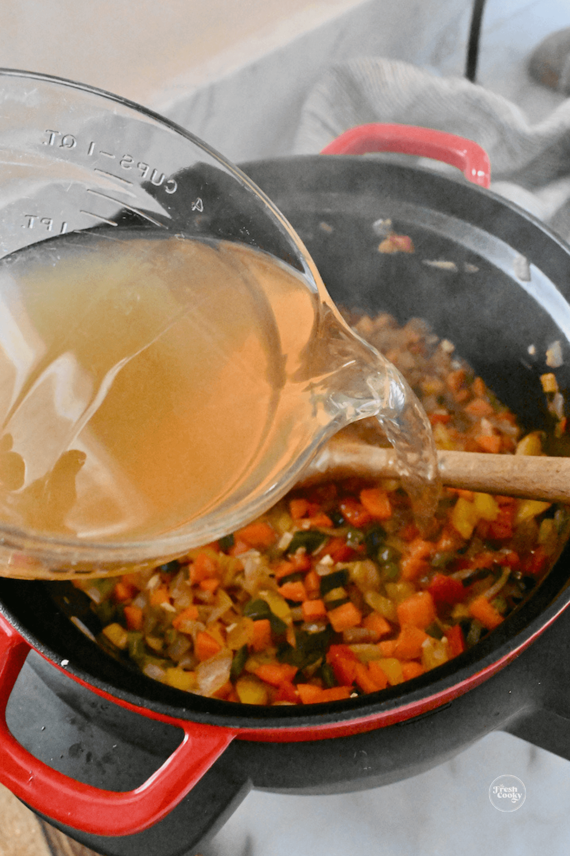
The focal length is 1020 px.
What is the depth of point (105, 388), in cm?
45.5
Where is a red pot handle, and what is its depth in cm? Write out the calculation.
Pixel: (416, 146)
Opposite edges: (341, 134), (488, 160)
Apparent size = sqrt((488 - 341)^2 + (160 - 134)^2) = 149 px
True size: about 8.5 cm
Depth = focal length * true size / apparent size = 1020 * 8.5 / 149 = 58.2 cm
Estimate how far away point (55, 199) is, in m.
0.49
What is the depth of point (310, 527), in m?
0.56
